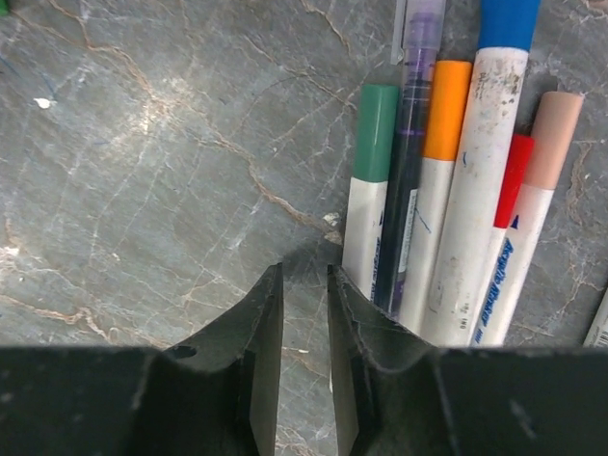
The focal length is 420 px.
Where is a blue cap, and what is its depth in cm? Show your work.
Position in the image: (515, 31)
Edges: (482, 20), (535, 22)
Apparent size = √((535 − 482)² + (22 − 20)²) = 53 px
Actual size ≈ 1.4 cm
Distance = focal length × actual size ÷ apparent size = 420 × 1.4 ÷ 53 = 11.1 cm
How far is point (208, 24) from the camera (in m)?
0.133
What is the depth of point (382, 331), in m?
0.087
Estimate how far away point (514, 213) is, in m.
0.138
